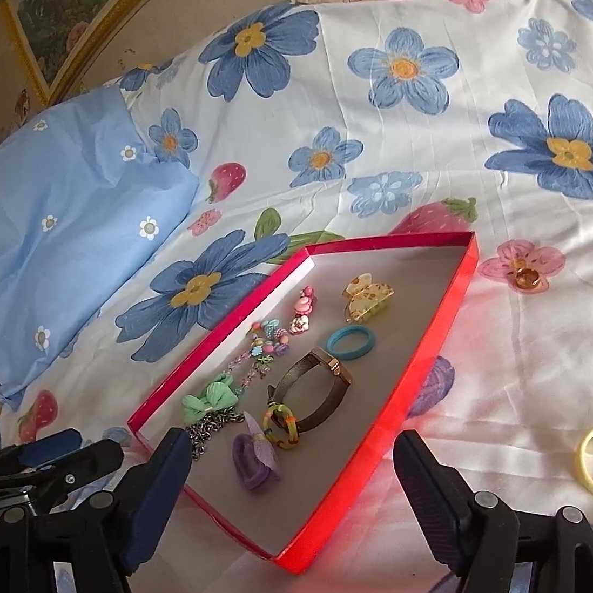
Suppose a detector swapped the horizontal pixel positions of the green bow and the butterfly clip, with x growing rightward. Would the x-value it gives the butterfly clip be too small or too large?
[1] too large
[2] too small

2

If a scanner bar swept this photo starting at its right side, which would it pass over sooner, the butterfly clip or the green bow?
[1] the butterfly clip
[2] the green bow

1

